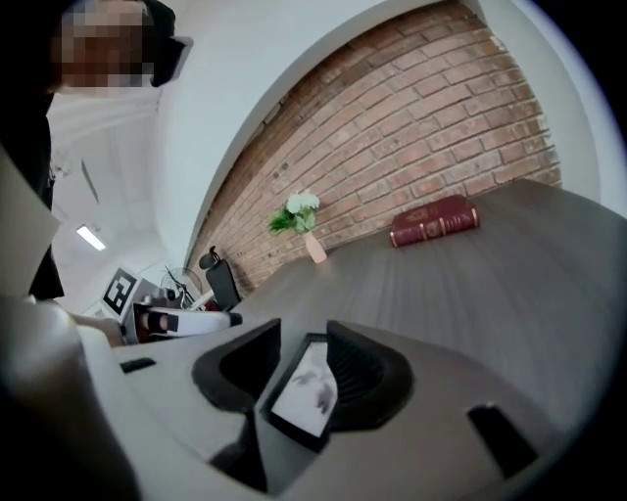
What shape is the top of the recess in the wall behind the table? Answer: Curved, like an arch
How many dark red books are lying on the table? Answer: There is one dark red book on the table.
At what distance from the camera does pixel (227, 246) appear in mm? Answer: approx. 1303 millimetres
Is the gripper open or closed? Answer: The gripper is partly open, with a framed picture between its jaws.
